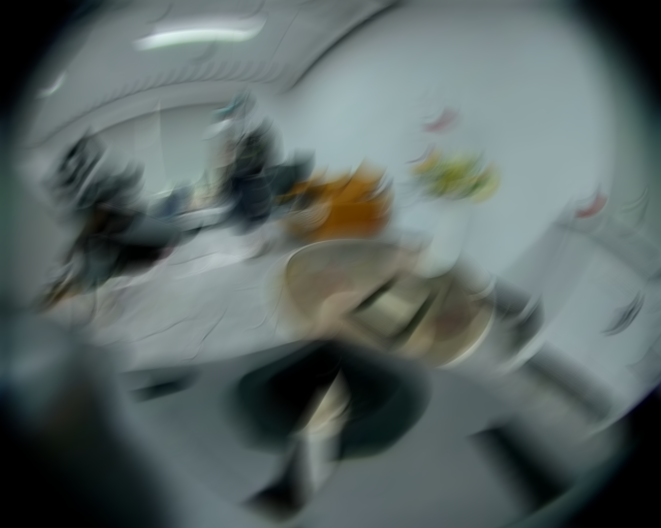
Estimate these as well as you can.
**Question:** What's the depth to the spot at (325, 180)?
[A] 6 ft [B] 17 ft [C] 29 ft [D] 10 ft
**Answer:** [A] 6 ft

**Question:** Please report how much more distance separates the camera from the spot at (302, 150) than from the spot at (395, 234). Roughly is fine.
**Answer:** 3 ft.

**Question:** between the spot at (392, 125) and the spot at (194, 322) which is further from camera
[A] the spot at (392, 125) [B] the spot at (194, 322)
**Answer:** [A] the spot at (392, 125)

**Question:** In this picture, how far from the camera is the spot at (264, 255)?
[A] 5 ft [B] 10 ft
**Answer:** [A] 5 ft

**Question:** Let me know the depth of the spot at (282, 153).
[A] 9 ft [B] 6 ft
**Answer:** [A] 9 ft

